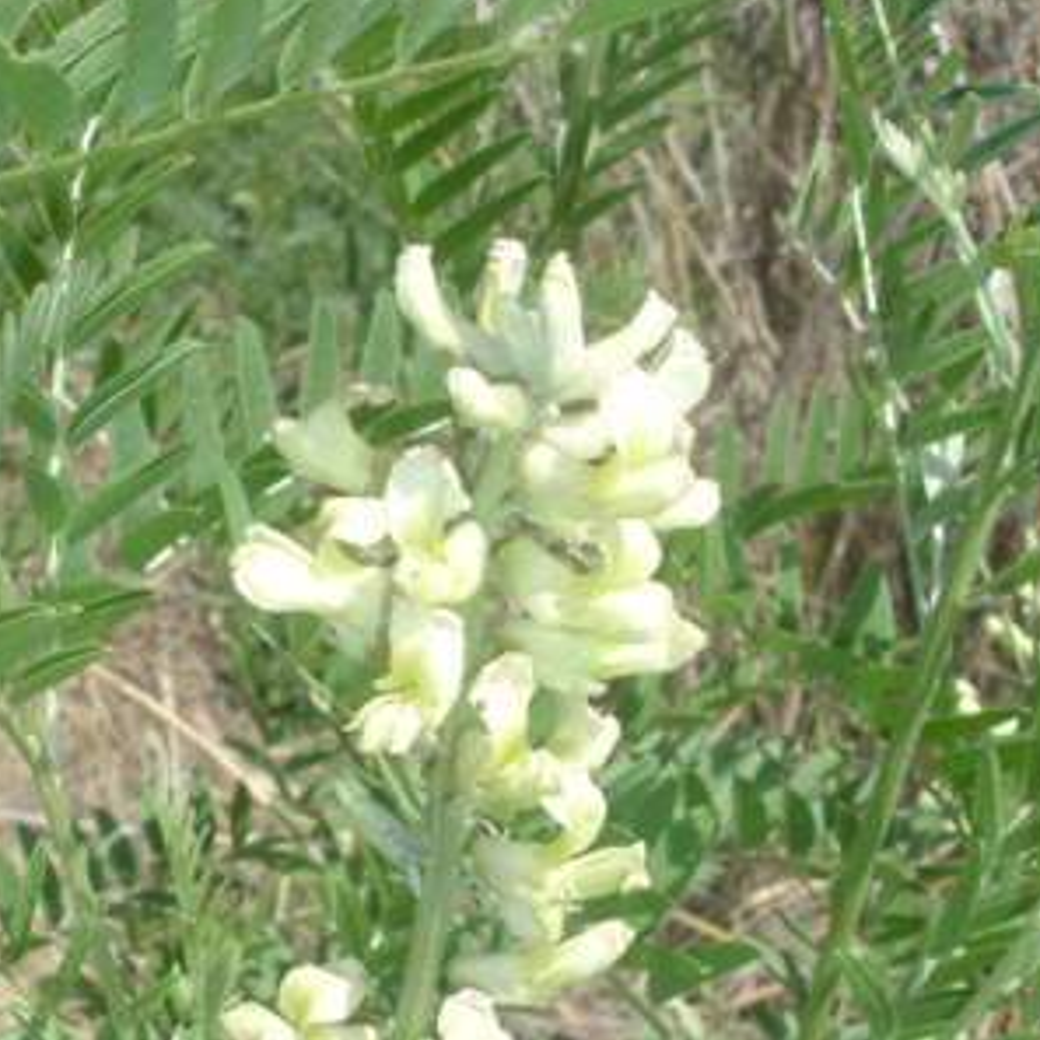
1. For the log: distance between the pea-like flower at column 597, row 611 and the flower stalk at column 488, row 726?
It's about 0.6 inches.
